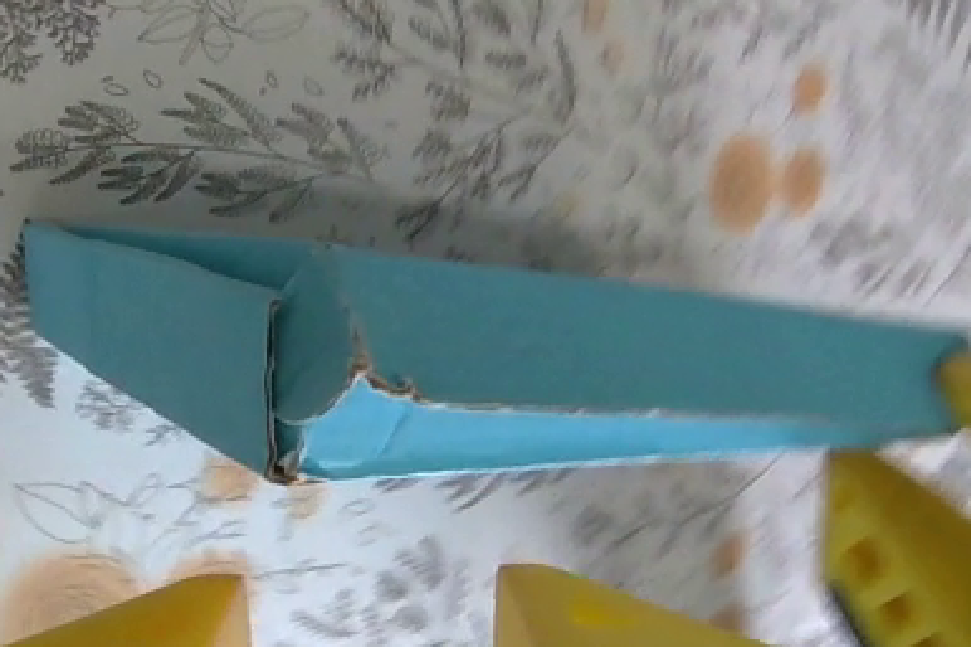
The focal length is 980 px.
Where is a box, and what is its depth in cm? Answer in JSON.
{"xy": [310, 358], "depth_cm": 13.5}
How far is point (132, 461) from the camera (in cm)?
27.0
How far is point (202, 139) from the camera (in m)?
0.266
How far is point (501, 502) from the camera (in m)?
0.348
